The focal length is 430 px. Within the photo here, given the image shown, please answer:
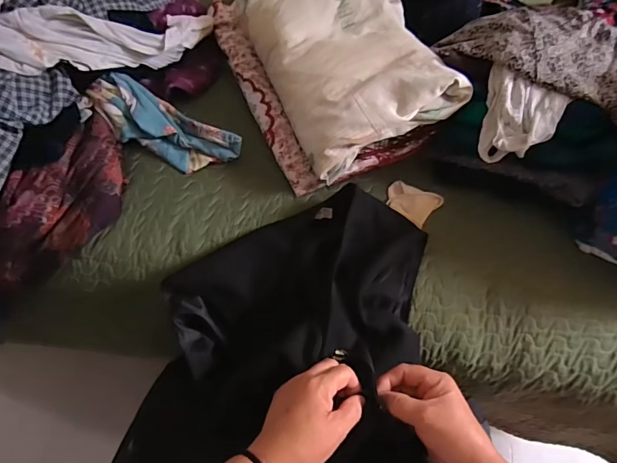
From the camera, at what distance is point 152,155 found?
70.6cm

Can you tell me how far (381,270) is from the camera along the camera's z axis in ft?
1.922

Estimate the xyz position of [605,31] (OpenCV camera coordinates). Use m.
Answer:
(0.430, -0.288, 0.597)

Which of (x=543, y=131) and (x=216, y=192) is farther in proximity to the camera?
(x=216, y=192)

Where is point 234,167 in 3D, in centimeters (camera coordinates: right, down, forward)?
(-11.8, -10.2, 69.5)

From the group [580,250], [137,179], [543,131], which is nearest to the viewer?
[543,131]

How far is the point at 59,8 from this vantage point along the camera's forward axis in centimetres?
66.4

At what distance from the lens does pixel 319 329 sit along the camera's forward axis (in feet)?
1.727

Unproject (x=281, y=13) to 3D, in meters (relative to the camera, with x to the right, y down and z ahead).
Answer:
(-0.043, -0.354, 0.702)

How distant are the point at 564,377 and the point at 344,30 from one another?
627mm

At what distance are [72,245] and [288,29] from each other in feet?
1.509

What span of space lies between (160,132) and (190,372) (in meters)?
0.374

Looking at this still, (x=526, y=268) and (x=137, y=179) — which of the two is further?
(x=137, y=179)

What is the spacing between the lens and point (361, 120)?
594 millimetres

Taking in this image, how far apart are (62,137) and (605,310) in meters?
0.838

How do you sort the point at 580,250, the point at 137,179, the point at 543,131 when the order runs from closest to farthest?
the point at 543,131 → the point at 580,250 → the point at 137,179

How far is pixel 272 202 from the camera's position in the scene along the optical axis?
0.661 metres

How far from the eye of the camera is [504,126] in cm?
57.7

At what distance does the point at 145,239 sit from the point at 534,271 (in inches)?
22.59

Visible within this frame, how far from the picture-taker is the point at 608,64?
0.576 metres

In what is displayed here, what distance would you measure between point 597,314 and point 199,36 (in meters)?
0.790

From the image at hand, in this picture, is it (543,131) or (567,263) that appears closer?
(543,131)

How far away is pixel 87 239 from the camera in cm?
63.3
